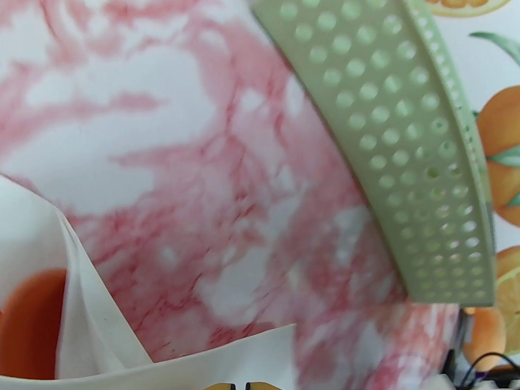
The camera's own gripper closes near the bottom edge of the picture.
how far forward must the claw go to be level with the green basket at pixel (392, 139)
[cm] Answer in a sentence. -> Along the tool axis, the green basket at pixel (392, 139) sits beyond the tool tip by 11.0 cm.
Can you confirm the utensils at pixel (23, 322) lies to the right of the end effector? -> Nope.
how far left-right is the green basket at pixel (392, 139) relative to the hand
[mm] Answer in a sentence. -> In the left-right direction, the green basket at pixel (392, 139) is displaced from the claw by 97 mm right.
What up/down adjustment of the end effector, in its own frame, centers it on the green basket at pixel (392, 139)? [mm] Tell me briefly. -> You'd move 51 mm up.
